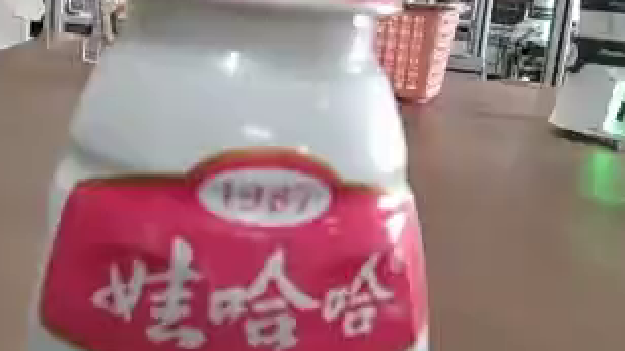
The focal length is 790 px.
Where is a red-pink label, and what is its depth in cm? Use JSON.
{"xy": [252, 278], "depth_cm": 9.2}
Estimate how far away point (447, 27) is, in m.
1.360
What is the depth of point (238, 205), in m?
0.093
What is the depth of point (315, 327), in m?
0.096
